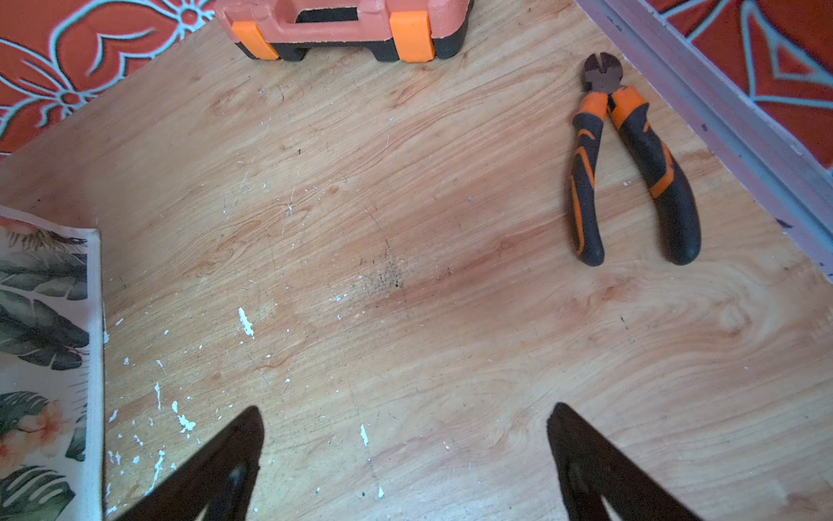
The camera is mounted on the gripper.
Tell me the x, y and z of the handle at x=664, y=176 as seen from the camera, in inches, with x right, y up, z backward. [6.5, 1.8, -7.3]
